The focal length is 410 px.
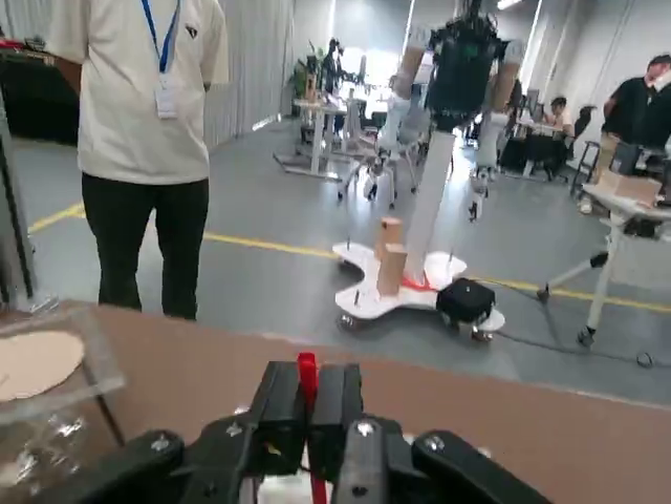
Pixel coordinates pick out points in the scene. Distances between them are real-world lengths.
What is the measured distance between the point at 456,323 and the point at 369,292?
1.642 feet

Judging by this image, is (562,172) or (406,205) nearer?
(406,205)

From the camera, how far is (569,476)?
453 mm

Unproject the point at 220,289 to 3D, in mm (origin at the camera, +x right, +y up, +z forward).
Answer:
(-622, -174, 2136)

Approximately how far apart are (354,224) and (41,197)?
2332 mm

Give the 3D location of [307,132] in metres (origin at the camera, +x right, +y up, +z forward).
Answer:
(-0.464, 1.842, 6.056)

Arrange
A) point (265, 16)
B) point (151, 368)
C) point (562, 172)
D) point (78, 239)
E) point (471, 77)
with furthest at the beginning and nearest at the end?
point (562, 172)
point (265, 16)
point (78, 239)
point (471, 77)
point (151, 368)

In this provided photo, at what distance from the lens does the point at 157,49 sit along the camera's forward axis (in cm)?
112.6

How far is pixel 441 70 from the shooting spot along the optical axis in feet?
5.78

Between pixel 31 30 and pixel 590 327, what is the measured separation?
6.46 m

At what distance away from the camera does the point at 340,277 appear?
243.7 centimetres

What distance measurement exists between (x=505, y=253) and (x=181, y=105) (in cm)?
269.5

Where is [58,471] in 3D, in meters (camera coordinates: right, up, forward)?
(-0.245, -0.188, 0.351)

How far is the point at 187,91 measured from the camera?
1212 mm

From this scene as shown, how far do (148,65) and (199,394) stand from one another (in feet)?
3.33

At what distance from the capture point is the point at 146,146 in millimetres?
1193

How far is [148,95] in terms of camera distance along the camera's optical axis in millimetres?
1140

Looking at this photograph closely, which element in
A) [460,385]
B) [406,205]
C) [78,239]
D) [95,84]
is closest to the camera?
[460,385]

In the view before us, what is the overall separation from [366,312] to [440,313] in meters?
0.54

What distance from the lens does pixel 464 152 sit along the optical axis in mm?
6678

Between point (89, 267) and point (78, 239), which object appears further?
point (78, 239)

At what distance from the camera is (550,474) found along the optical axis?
0.45 meters
